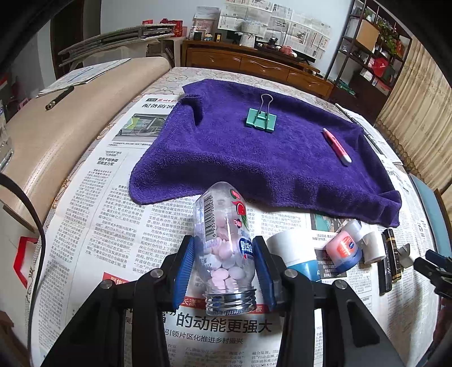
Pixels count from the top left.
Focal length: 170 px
how wide the bottle at (223, 247) is?
33 millimetres
Need the closer of the bottle at (223, 247) and the purple towel to the camera.
the bottle
Depth estimate for the pink pen, please.
223 millimetres
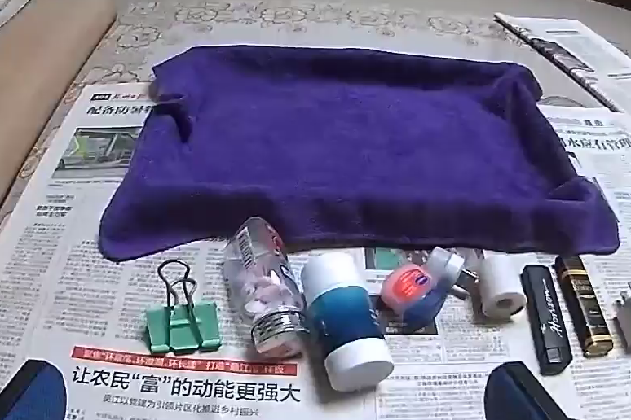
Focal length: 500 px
Need the closer of the purple towel and the green binder clip to the camera.
the green binder clip
Depth estimate for the bottle at (341, 316), please.
261 millimetres
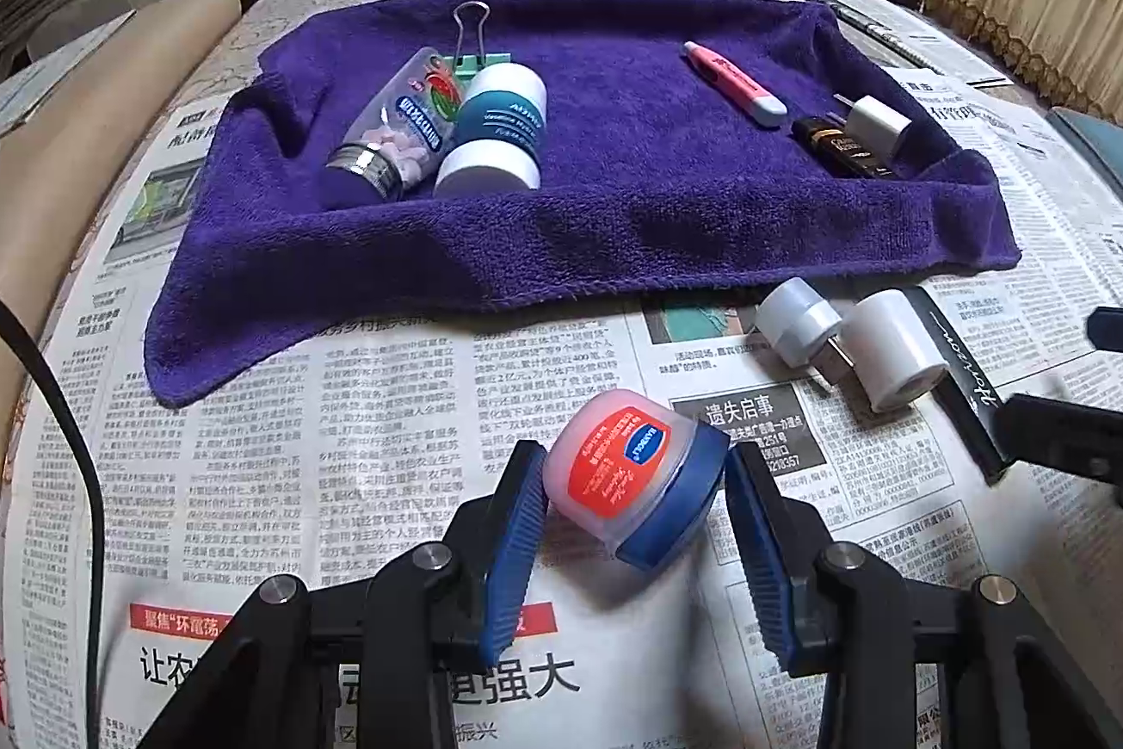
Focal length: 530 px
Need the closer of the bottle at (632, 470) and the purple towel to the camera.
the bottle
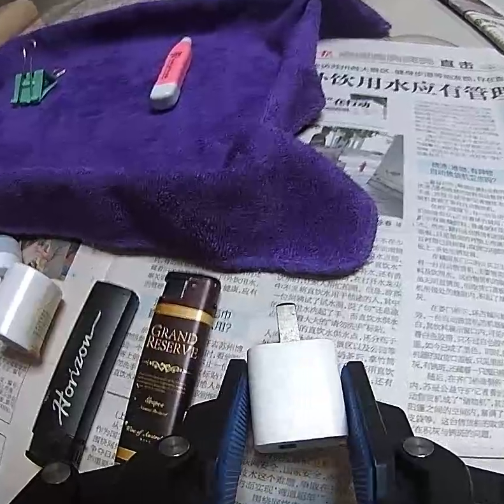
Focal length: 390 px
Need the closer of the charger and the towel to the camera.
the charger
